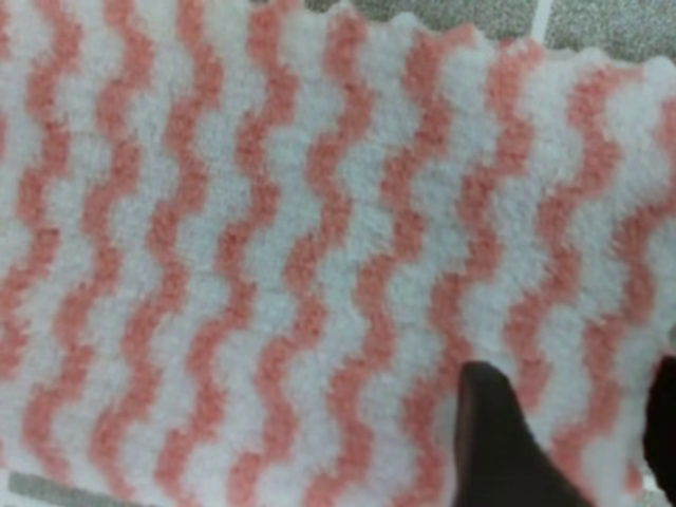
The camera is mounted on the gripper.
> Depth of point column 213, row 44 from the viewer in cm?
13.3
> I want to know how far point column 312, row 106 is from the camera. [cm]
13.1
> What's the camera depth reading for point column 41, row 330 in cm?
14.2
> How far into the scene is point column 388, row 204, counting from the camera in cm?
13.6
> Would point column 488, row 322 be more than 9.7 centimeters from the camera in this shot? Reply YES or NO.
YES.
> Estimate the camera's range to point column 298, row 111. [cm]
13.2
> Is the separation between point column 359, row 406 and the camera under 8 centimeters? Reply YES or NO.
NO.
